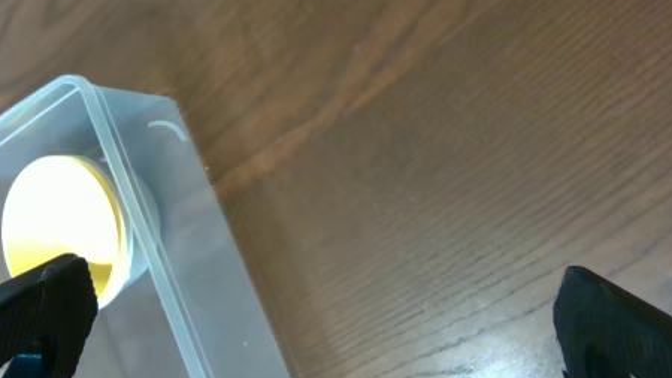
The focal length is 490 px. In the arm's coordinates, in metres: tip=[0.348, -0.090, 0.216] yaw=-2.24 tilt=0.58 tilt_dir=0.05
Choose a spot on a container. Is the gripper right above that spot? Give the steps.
Container: at (181, 339)
Spot straight below the gripper: (463, 180)
Offset right in the picture ≈ -0.142 m
Offset up in the picture ≈ -0.089 m
Picture right, in the arm's axes = (cos(yaw), sin(yaw)) = (cos(-2.24), sin(-2.24)) = (-0.620, -0.784)
Picture up, in the arm's axes = (-sin(yaw), cos(yaw)) = (0.784, -0.620)
Move = offset right * picture right + offset up * picture up = -0.142 * (-0.620, -0.784) + (-0.089) * (0.784, -0.620) = (0.018, 0.167) m
New position = tip + move = (0.348, -0.090) + (0.018, 0.167) = (0.366, 0.077) m
Distance to move = sqrt(0.018^2 + 0.167^2) = 0.168 m
Lined up (within 0.02 m)? 0.168 >= 0.02, so no
